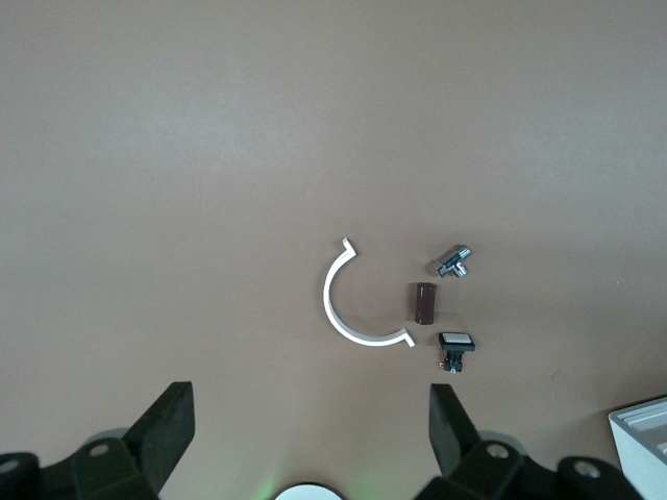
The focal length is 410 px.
Operator: Does pixel (274,76) lie farther from the camera than pixel (212,439)? (yes/no)
Robot: no
Operator: Pixel (78,282) is less than 1 m from camera, true? (yes/no)
Robot: yes
Operator: what is distance of pixel (601,297) to the camera
Report lengths in meters.
Robot: approx. 0.636 m
Operator: Pixel (302,256) closer than 0.9 m to the lens? (yes/no)
Robot: yes
Operator: How far into the scene is pixel (536,456), counting from the camera, in meters?
Robot: approx. 0.691 m
Operator: Distance of pixel (24,211) from the lens, in meters?
Robot: approx. 0.641 m
